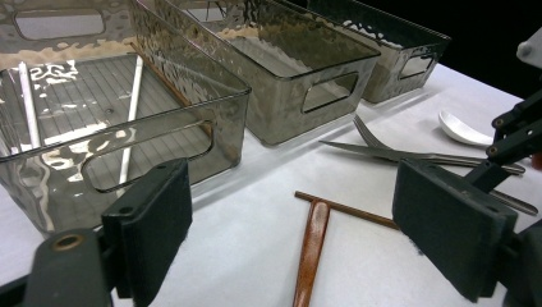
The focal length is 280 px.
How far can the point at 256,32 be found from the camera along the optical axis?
1.578 feet

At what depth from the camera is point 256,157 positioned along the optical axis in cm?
26.3

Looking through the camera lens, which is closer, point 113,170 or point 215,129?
point 215,129

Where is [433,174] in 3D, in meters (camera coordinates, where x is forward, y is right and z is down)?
(0.087, 0.051, 0.007)

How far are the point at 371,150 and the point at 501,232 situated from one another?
22.1cm

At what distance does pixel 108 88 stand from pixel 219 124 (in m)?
0.187

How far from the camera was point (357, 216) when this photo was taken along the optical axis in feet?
0.749

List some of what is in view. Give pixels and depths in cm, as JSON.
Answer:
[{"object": "wooden spoon", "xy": [311, 248], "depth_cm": 19.2}]

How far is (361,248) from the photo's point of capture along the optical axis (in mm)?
207

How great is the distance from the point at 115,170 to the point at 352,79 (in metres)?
0.259

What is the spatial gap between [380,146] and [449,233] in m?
0.230

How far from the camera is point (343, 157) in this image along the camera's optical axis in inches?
11.10

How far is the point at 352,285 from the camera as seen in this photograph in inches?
7.24

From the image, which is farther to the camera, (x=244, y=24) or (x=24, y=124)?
(x=244, y=24)

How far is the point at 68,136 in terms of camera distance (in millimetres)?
246

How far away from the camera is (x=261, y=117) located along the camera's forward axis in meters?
0.263

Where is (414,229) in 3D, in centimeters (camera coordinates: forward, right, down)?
(9.2, 4.8, 2.5)

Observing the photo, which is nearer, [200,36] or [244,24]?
[200,36]
